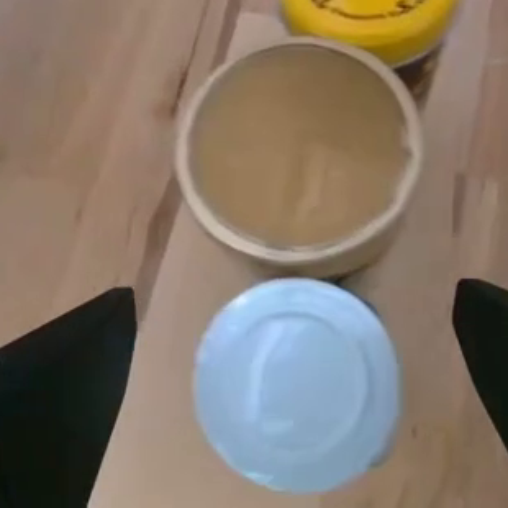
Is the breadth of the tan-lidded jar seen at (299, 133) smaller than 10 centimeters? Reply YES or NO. YES.
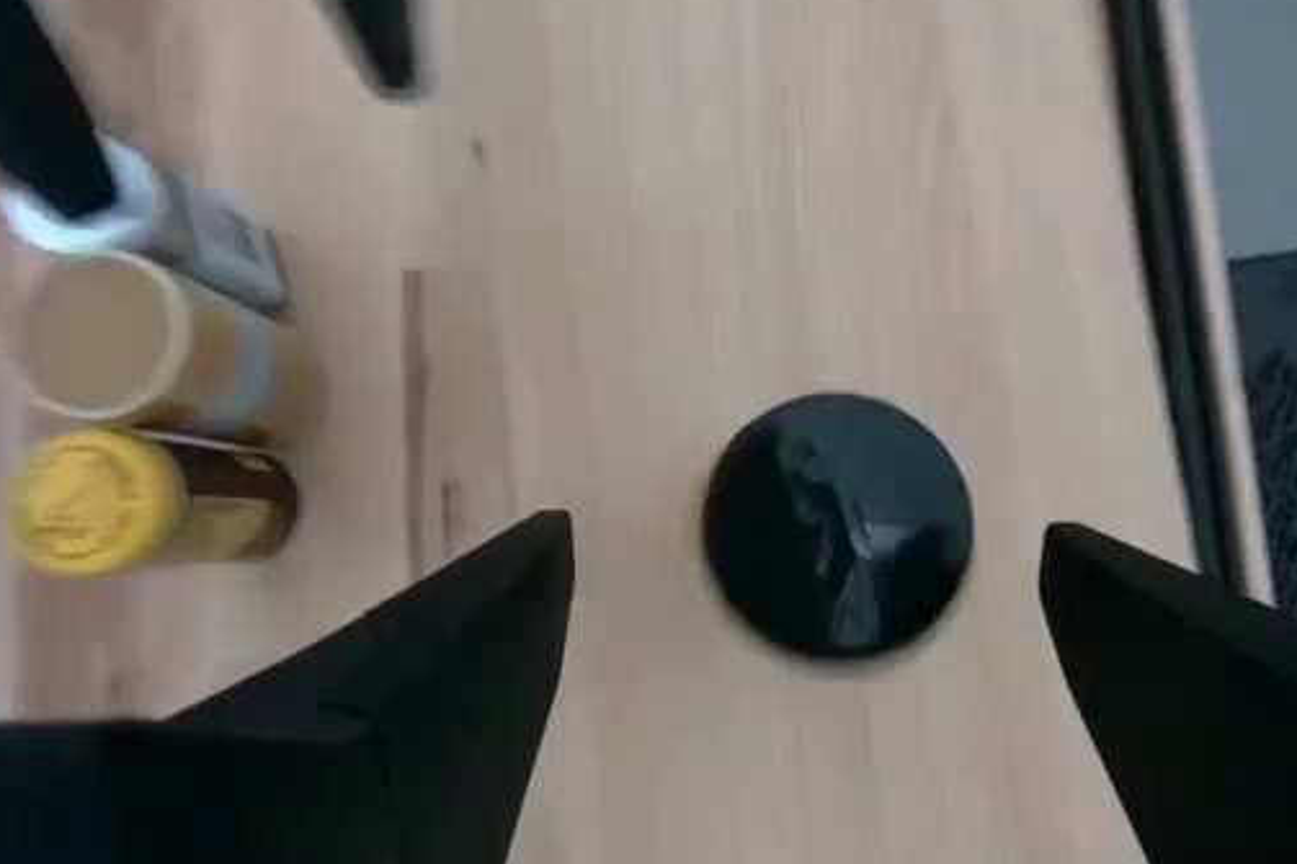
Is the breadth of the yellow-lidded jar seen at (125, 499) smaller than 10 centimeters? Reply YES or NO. YES.
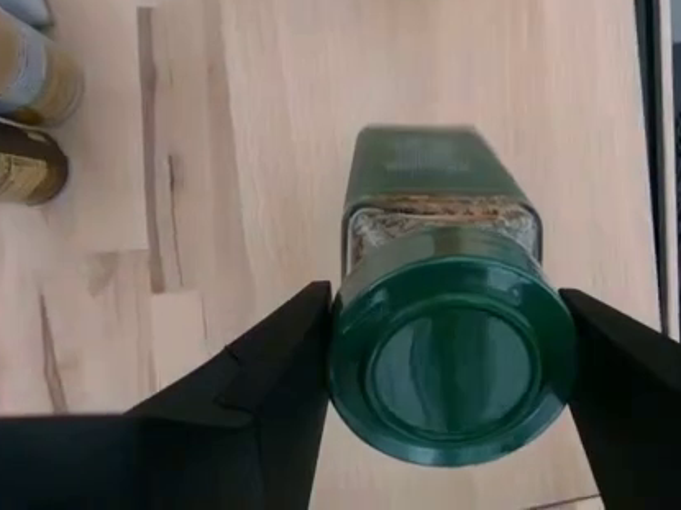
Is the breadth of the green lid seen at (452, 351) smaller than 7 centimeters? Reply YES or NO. YES.
